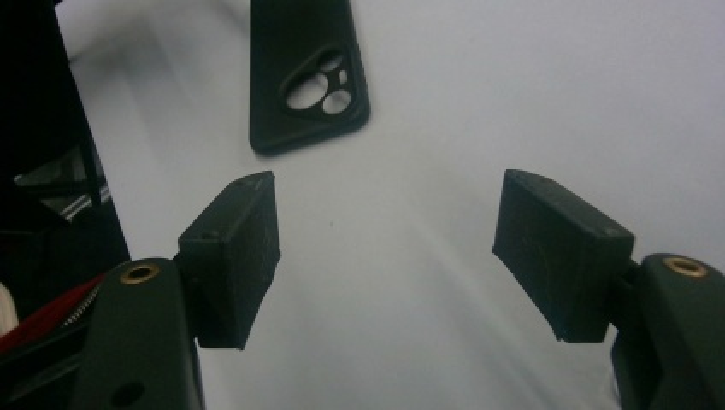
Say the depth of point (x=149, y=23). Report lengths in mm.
342 millimetres
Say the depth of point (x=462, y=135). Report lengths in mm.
197 millimetres
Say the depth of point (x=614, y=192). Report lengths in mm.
163 millimetres
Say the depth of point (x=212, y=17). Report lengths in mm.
315 millimetres
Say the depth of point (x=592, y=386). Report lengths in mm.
136 millimetres
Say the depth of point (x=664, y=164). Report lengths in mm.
162 millimetres
